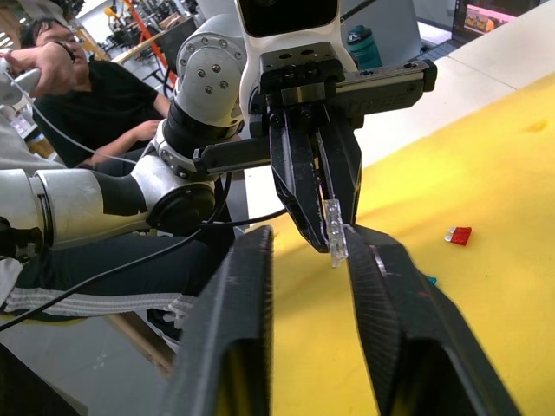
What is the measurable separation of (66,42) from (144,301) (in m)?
0.887

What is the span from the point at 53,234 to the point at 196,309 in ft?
0.869

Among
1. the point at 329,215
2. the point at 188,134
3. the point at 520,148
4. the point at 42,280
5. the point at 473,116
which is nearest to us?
the point at 329,215

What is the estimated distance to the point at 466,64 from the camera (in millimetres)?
534

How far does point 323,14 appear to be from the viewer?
156mm

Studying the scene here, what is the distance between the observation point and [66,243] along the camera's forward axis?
28.4cm

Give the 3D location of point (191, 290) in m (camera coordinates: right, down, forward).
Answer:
(-0.164, 0.153, 0.650)

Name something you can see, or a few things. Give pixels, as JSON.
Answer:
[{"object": "small clear fuse", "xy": [335, 230]}]

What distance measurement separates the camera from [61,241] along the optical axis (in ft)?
0.912

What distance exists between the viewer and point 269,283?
7.0 cm

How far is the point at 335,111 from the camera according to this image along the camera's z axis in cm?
15.3

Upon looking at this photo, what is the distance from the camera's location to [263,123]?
165 millimetres

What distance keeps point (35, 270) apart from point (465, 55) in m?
0.875

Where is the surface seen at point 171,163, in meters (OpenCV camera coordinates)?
(-0.096, -0.043, 0.307)

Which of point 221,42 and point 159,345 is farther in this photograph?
point 159,345

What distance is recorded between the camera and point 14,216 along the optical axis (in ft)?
0.819

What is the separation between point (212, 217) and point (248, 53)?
21.9cm

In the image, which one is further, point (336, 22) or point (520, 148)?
point (520, 148)
